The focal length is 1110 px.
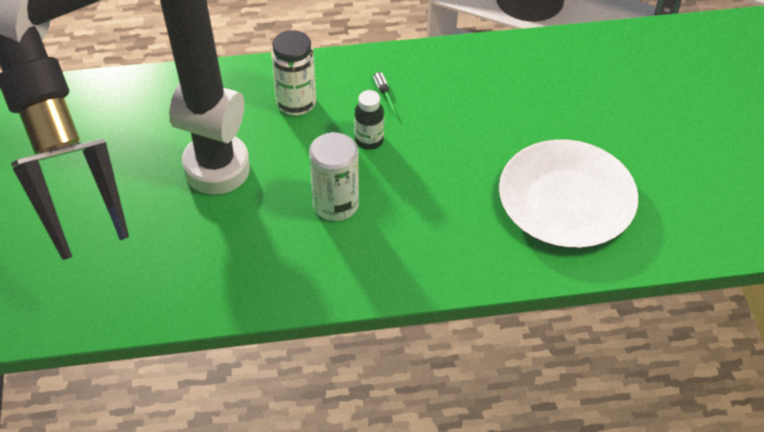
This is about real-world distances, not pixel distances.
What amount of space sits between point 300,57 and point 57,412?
1.076 m

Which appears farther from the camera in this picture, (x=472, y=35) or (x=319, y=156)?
(x=472, y=35)

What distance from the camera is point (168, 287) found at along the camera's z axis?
1508mm

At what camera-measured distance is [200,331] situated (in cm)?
146.5

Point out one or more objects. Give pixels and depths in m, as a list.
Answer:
- bottle (368, 121): 1.613 m
- plate (568, 193): 1.609 m

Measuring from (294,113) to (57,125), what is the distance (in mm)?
467

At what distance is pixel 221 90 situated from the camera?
148.7cm

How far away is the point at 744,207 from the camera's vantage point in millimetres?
1600

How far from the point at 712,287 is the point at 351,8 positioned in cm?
173.1

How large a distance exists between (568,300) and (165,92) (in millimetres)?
706

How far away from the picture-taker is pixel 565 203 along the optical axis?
5.239 feet

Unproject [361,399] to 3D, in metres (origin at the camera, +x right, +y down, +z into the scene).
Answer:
(-0.042, 0.381, 2.304)

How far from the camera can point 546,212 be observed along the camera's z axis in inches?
62.47

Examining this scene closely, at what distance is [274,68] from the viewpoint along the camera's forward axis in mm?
1641

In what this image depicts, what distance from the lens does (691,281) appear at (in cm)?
152.1

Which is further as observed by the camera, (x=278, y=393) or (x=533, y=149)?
(x=278, y=393)

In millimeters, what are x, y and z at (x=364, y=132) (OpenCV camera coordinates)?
(-26, -123, 1634)

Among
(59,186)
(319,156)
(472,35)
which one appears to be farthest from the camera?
(472,35)
